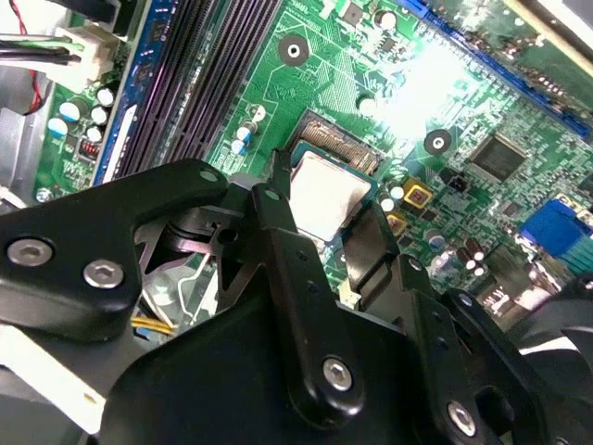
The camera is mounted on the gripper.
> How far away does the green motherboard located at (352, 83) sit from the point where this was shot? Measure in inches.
6.0 in
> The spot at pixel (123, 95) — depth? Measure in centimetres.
12.5 cm
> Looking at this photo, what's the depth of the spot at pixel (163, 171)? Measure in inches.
4.0 in
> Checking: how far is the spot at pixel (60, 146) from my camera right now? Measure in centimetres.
16.7 cm
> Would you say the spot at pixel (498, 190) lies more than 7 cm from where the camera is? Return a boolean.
true
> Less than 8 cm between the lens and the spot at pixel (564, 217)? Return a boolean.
false
